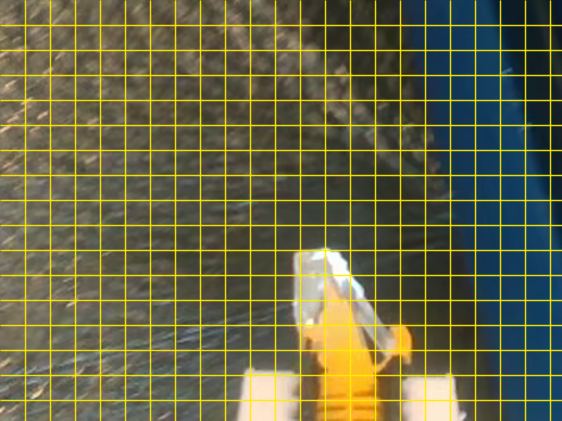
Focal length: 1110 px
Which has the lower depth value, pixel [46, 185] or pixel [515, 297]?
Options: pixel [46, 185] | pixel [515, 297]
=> pixel [46, 185]
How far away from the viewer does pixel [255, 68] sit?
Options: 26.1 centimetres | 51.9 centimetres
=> 51.9 centimetres
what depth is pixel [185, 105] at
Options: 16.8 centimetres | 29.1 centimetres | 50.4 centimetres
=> 50.4 centimetres
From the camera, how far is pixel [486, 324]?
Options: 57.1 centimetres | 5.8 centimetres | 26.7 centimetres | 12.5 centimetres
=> 57.1 centimetres
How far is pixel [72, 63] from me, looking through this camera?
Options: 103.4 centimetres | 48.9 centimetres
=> 48.9 centimetres
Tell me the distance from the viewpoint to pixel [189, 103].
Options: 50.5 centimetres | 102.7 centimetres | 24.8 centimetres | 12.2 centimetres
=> 50.5 centimetres
